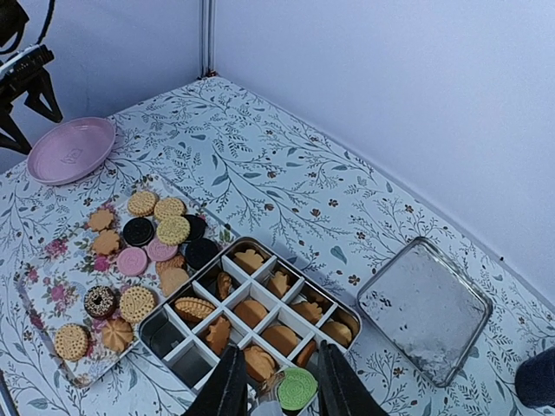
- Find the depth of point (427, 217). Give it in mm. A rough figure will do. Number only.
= 493
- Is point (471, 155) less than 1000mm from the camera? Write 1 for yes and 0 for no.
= 1
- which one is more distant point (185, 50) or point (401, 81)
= point (185, 50)
